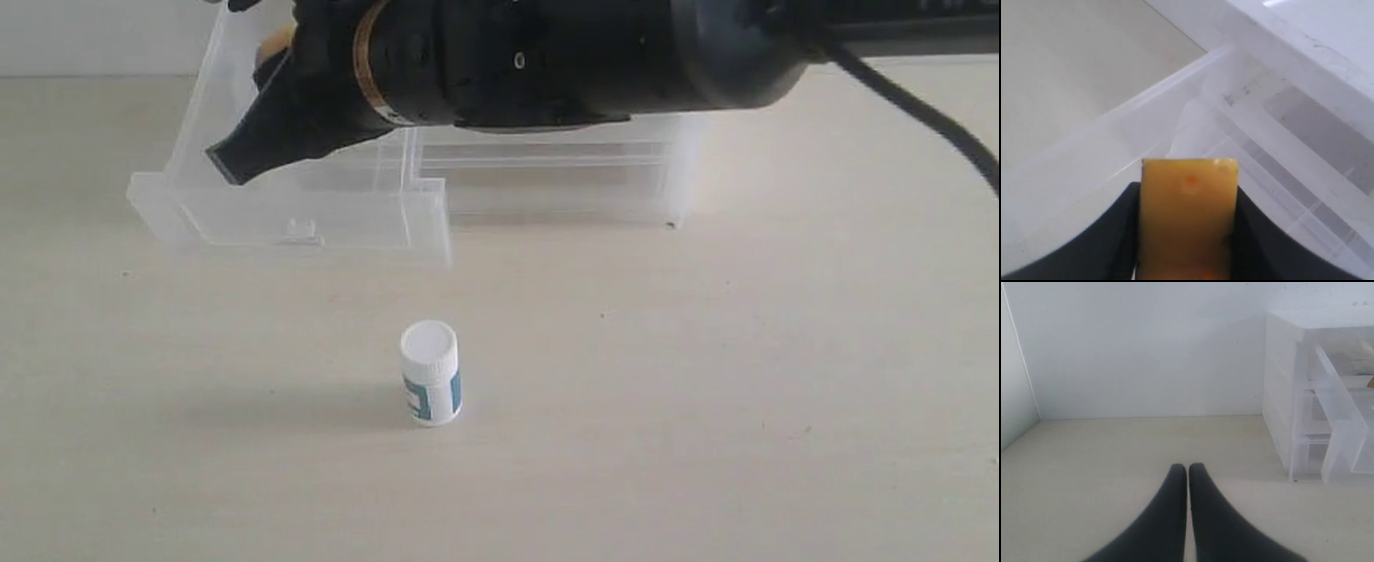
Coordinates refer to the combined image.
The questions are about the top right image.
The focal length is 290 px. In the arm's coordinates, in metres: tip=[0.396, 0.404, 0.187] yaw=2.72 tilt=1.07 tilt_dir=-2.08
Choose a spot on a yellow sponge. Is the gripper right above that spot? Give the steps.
Yellow sponge: at (1188, 216)
Spot straight below the gripper: (1185, 204)
Offset right in the picture ≈ -0.001 m
Offset up in the picture ≈ -0.012 m
Picture right, in the arm's axes = (cos(yaw), sin(yaw)) = (cos(2.72), sin(2.72)) = (-0.912, 0.409)
Picture up, in the arm's axes = (-sin(yaw), cos(yaw)) = (-0.409, -0.912)
Move = offset right × picture right + offset up × picture up = -0.001 × (-0.912, 0.409) + (-0.012) × (-0.409, -0.912) = (0.006, 0.011) m
Goal = tip + move = (0.396, 0.404) + (0.006, 0.011) = (0.402, 0.415) m
Length of the move = √(0.006² + 0.011²) = 0.013 m
Lined up (within 0.02 m)? 0.013 < 0.02, so yes
